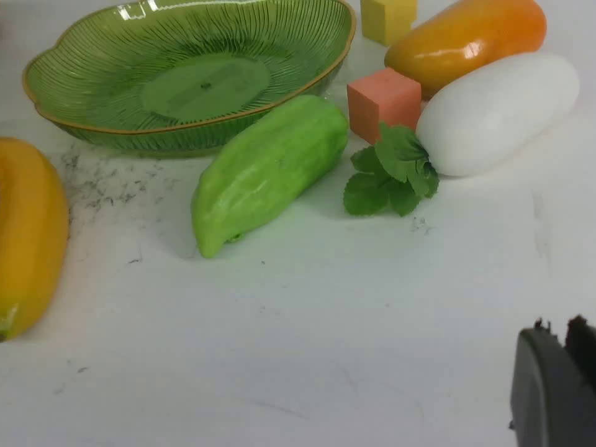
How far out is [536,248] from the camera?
11.30 inches

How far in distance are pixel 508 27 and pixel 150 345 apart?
313mm

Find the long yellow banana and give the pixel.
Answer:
(20,236)

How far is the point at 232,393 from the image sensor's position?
252 millimetres

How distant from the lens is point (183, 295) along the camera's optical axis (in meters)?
0.301

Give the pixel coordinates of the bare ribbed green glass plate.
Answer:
[114, 68]

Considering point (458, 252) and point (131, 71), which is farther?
point (131, 71)

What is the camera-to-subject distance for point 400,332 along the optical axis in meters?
0.262

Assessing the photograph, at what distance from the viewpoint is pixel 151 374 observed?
26.7cm

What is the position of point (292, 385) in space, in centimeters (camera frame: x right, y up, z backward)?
(-0.2, -7.2, -25.0)

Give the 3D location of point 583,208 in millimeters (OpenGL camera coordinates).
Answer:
(157, 8, -303)

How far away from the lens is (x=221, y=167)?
0.308 m

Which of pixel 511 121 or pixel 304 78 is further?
pixel 304 78

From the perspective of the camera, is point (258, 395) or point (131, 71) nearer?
point (258, 395)

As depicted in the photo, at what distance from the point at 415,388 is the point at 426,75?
9.11 inches

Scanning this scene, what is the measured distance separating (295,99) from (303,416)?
194 millimetres

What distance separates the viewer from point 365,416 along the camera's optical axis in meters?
0.233

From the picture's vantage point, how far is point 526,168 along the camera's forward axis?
33.6 cm

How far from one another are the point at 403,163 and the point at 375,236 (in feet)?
0.142
